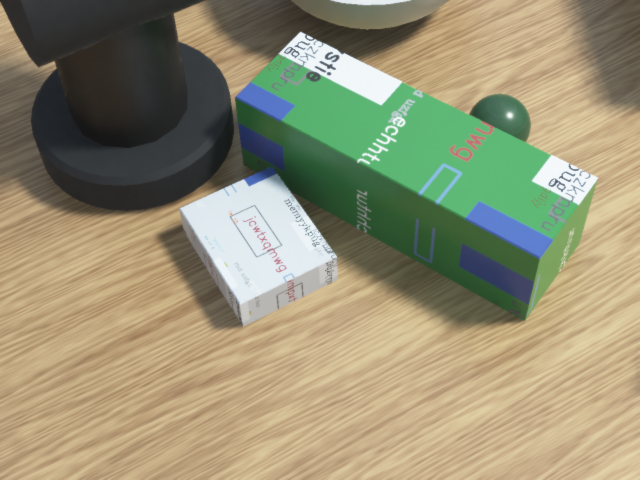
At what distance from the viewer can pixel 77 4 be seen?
1.995 feet

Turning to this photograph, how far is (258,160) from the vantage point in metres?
0.750

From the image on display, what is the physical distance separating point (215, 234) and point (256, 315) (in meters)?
0.057

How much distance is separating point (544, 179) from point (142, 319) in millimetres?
261

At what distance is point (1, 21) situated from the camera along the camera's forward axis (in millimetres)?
856

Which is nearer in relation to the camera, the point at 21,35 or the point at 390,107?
the point at 21,35

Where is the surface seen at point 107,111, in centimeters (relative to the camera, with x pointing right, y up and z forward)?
(-13.4, 8.1, 70.6)

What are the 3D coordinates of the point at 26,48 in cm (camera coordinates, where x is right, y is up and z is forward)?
(-17.4, 11.3, 66.3)

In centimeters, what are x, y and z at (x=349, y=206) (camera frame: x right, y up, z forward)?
(1.9, 2.2, 72.0)

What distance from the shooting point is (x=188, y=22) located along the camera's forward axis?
85.0cm

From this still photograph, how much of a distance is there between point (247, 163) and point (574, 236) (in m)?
0.223

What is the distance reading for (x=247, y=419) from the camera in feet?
2.156

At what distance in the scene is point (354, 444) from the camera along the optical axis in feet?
2.120

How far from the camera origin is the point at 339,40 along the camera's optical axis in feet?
2.738

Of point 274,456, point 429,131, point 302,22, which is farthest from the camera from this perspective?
point 302,22

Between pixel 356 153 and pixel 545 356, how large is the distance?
0.168 metres

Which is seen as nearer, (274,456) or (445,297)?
(274,456)

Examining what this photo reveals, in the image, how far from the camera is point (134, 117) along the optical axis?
0.713m

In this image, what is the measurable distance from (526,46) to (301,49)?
189mm

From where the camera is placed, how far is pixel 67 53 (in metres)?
0.644

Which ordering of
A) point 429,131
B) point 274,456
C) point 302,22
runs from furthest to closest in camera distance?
1. point 302,22
2. point 429,131
3. point 274,456

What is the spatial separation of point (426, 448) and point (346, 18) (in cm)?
31.3

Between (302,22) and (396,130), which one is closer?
(396,130)
